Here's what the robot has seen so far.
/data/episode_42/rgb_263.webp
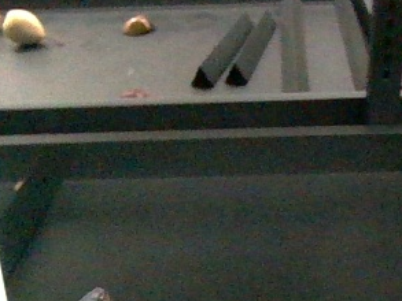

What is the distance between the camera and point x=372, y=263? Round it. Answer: about 67 cm
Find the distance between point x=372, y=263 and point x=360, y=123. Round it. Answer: about 24 cm
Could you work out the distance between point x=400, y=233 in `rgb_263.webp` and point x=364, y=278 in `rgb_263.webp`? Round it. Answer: about 10 cm
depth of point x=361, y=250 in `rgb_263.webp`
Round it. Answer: about 69 cm
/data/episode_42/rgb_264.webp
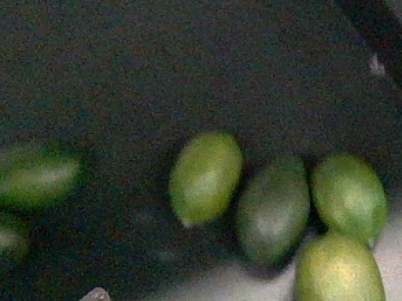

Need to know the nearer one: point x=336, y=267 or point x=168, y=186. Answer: point x=336, y=267
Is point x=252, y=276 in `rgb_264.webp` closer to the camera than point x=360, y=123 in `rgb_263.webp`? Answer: yes
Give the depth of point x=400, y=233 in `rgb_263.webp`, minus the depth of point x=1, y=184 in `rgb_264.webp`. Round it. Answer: 28 cm
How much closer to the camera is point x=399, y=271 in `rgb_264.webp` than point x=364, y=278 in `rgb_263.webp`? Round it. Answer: 25 cm
